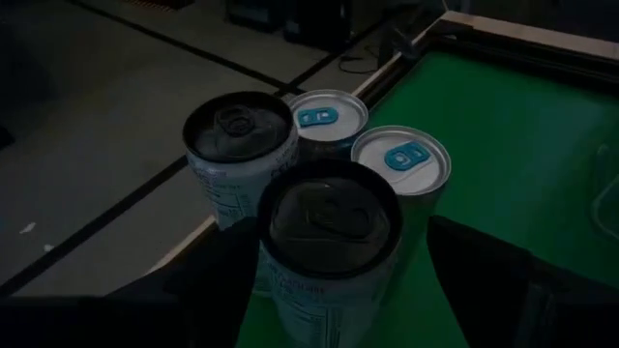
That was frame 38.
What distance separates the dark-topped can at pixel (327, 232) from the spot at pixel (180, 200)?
1439 mm
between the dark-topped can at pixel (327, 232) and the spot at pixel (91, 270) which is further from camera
the spot at pixel (91, 270)
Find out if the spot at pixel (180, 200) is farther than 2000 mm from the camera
no
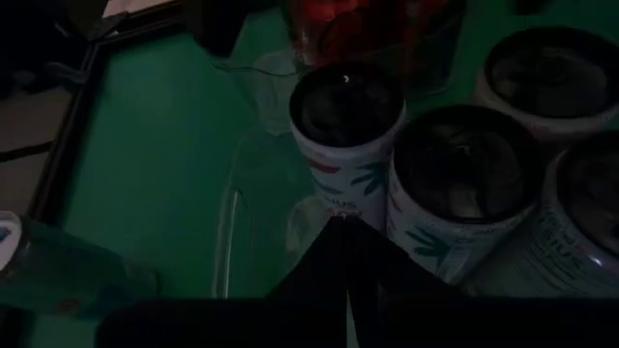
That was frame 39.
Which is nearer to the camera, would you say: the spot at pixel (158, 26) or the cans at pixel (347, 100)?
the cans at pixel (347, 100)
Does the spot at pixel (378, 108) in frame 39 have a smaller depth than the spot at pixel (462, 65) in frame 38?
yes
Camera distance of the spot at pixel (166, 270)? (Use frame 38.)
68 mm
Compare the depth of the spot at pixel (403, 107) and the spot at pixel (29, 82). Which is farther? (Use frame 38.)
the spot at pixel (29, 82)
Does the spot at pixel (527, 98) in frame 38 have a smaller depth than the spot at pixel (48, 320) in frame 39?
no
